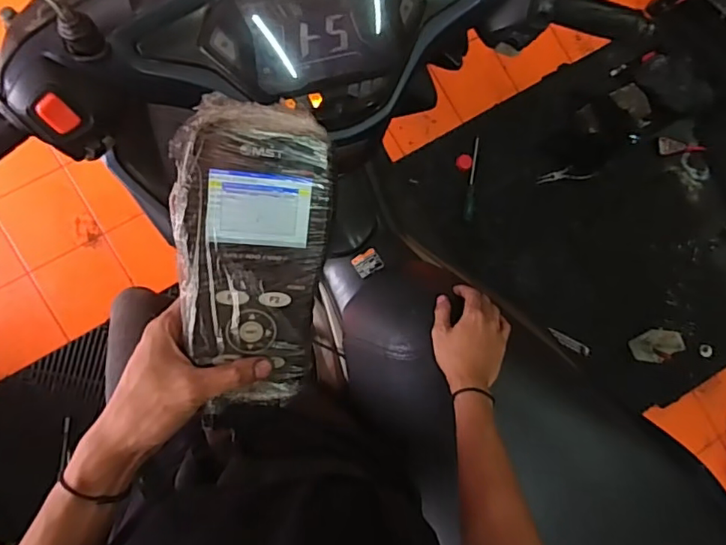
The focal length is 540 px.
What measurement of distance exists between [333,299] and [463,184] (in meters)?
0.71

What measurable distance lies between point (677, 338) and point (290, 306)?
1380 mm

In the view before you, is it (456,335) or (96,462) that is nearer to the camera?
(96,462)

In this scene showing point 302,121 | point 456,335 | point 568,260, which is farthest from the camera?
point 568,260

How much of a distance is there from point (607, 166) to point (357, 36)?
1.28m

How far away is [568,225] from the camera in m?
1.51

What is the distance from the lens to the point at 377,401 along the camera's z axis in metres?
0.73

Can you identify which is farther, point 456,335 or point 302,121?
point 456,335

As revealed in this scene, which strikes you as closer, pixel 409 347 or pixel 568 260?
pixel 409 347

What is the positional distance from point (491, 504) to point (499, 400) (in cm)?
25.9

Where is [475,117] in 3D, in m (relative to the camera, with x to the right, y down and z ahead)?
(0.321, -0.438, 1.523)

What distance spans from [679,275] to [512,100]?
0.70 metres

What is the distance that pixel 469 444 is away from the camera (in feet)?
1.88

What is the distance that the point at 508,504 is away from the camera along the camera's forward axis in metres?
0.51

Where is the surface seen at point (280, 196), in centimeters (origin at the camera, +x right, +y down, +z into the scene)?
(-5.9, -5.4, 39.0)

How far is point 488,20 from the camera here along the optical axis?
0.49m

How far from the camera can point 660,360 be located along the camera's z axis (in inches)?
55.51

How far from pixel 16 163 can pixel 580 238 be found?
1.47 m

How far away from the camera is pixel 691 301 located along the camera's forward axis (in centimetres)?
151.1

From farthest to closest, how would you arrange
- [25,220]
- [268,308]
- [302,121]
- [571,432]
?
[25,220], [571,432], [268,308], [302,121]

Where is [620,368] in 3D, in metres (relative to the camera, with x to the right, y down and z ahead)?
(0.719, 0.269, 1.482)

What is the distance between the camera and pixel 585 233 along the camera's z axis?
151.1cm

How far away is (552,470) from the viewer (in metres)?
0.72
